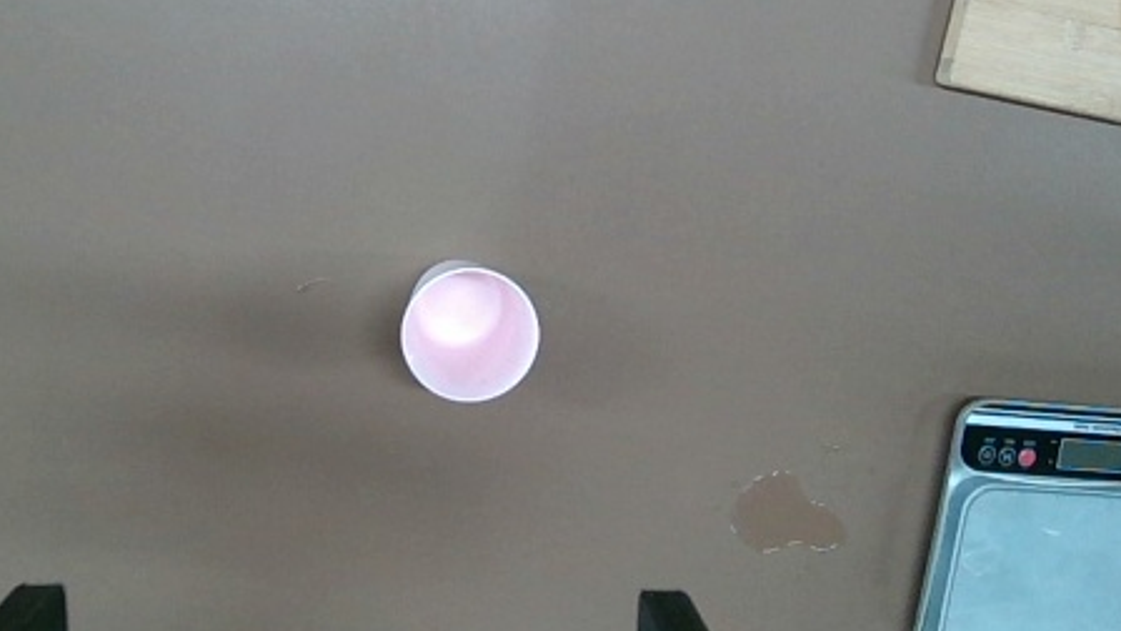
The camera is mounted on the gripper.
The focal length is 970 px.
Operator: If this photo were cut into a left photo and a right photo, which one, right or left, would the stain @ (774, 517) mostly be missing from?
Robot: Left
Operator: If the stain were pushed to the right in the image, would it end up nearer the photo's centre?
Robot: No
